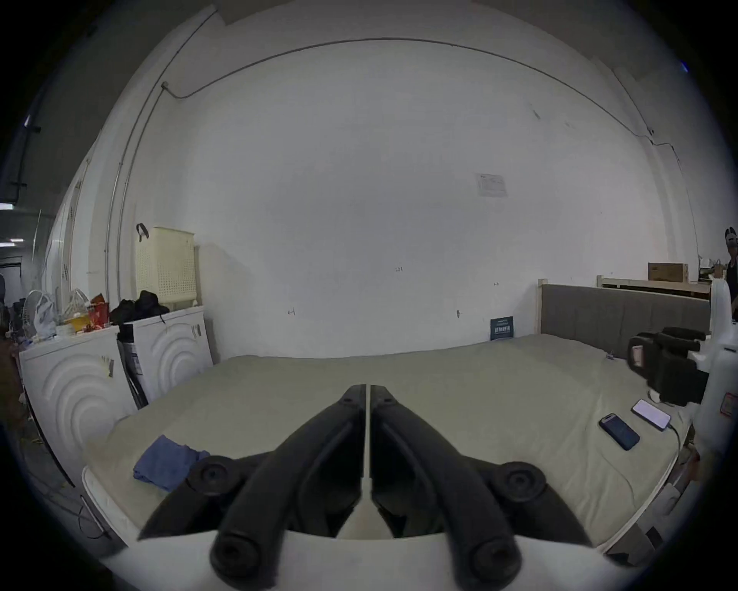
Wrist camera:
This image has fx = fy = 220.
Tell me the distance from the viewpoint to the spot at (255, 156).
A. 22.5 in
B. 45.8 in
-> B.
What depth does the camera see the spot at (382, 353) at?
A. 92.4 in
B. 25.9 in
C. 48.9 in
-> C.
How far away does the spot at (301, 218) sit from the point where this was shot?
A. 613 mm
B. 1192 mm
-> B.
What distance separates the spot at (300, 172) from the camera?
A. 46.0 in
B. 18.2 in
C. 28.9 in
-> A.
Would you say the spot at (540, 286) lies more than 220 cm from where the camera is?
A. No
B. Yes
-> A.
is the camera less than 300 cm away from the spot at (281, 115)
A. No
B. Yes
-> B.
